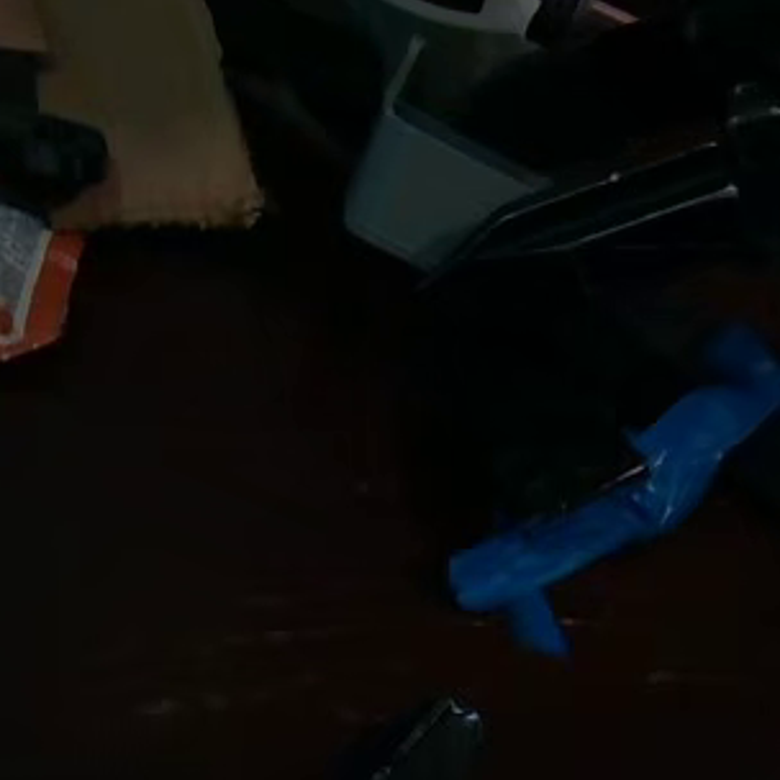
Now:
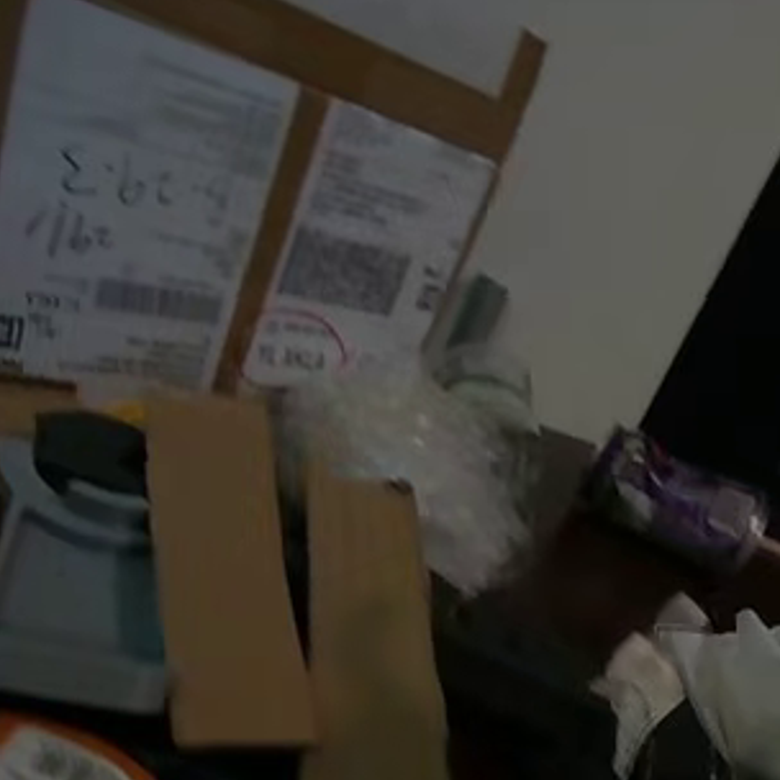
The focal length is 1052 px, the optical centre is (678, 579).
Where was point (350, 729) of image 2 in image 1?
[93, 44]
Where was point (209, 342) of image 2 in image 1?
out of view
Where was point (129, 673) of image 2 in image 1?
out of view
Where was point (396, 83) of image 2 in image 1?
out of view
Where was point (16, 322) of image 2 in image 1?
out of view
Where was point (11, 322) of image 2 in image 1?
out of view
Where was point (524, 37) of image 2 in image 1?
out of view
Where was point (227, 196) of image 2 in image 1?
out of view
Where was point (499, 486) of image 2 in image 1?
out of view
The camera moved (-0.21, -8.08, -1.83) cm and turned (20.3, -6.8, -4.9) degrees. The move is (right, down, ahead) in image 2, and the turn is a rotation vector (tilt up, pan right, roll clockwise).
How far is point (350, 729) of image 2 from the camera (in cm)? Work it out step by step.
Match in image 1: (93, 44)
Lens distortion: too large to triangulate
Depth ≈ 29.3 cm
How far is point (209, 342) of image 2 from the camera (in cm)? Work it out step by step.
Match in image 1: out of view, so can't triangulate
Depth ≈ 42.7 cm
